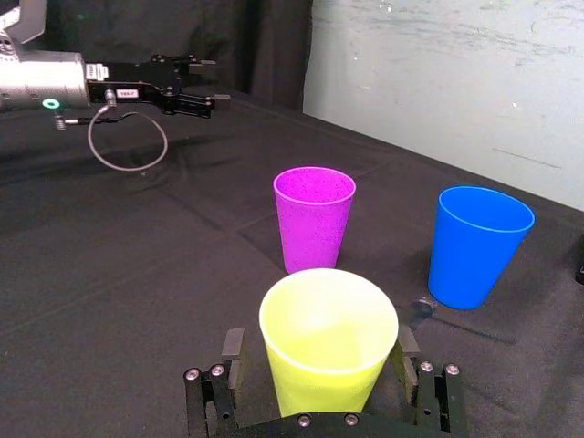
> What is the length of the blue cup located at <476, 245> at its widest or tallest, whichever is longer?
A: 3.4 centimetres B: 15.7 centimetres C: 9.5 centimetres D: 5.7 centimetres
C
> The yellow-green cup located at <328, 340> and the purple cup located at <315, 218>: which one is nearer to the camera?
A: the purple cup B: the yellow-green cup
B
